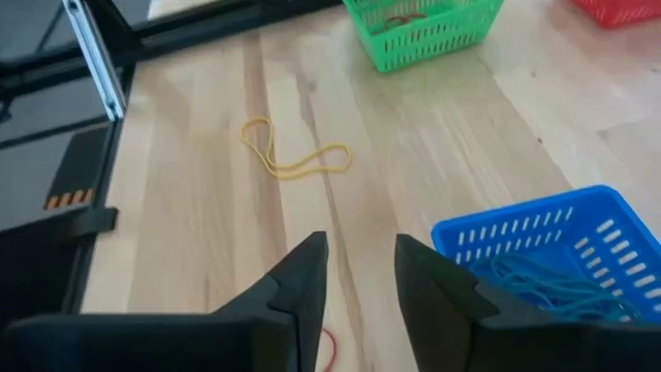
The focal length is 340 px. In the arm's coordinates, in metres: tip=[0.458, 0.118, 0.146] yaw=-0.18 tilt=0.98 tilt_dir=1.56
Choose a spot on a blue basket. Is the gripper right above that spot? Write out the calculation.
Blue basket: pixel (576, 230)
Where the gripper would land: (399, 334)
Gap right in the image ≈ 0.125 m
Gap up in the image ≈ 0.056 m
Image right, in the arm's axes = (cos(yaw), sin(yaw)) = (cos(-0.18), sin(-0.18)) = (0.984, -0.179)
Image up, in the arm's axes = (-sin(yaw), cos(yaw)) = (0.179, 0.984)
Move = gap right · image right + gap up · image up = 0.125 · (0.984, -0.179) + 0.056 · (0.179, 0.984) = (0.133, 0.033) m
Target = tip + move = (0.458, 0.118) + (0.133, 0.033) = (0.591, 0.151) m
Length of the move = √(0.133² + 0.033²) = 0.137 m
Lined up (within 0.02 m)? 0.137 ≥ 0.02, so no
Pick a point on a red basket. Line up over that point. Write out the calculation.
Red basket: pixel (611, 17)
Where the gripper would land: (399, 334)
Gap right in the image ≈ 0.245 m
Gap up in the image ≈ 0.290 m
Image right, in the arm's axes = (cos(yaw), sin(yaw)) = (cos(-0.18), sin(-0.18)) = (0.984, -0.179)
Image up, in the arm's axes = (-sin(yaw), cos(yaw)) = (0.179, 0.984)
Move = gap right · image right + gap up · image up = 0.245 · (0.984, -0.179) + 0.290 · (0.179, 0.984) = (0.293, 0.242) m
Target = tip + move = (0.458, 0.118) + (0.293, 0.242) = (0.751, 0.360) m
Length of the move = √(0.293² + 0.242²) = 0.380 m
Already lined up (within 0.02 m)? 0.380 ≥ 0.02, so no
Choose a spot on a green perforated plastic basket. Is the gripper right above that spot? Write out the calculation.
Green perforated plastic basket: pixel (448, 25)
Where the gripper would land: (399, 334)
Gap right in the image ≈ 0.083 m
Gap up in the image ≈ 0.278 m
Image right, in the arm's axes = (cos(yaw), sin(yaw)) = (cos(-0.18), sin(-0.18)) = (0.984, -0.179)
Image up, in the arm's axes = (-sin(yaw), cos(yaw)) = (0.179, 0.984)
Move = gap right · image right + gap up · image up = 0.083 · (0.984, -0.179) + 0.278 · (0.179, 0.984) = (0.131, 0.259) m
Target = tip + move = (0.458, 0.118) + (0.131, 0.259) = (0.589, 0.377) m
Length of the move = √(0.131² + 0.259²) = 0.290 m
Lined up (within 0.02 m)? 0.290 ≥ 0.02, so no
